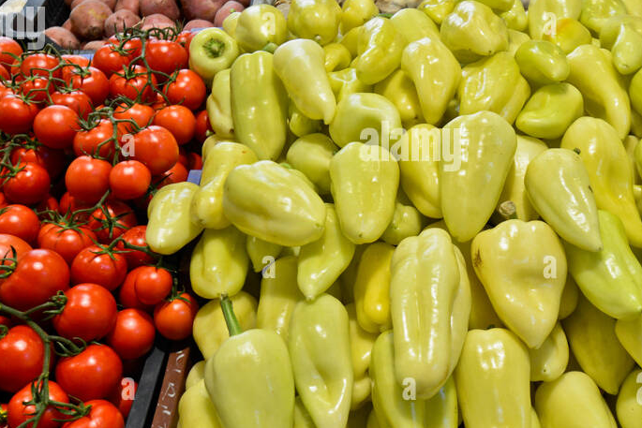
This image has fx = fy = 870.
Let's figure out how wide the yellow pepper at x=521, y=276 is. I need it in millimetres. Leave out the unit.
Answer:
56
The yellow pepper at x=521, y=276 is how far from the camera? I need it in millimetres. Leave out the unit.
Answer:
564
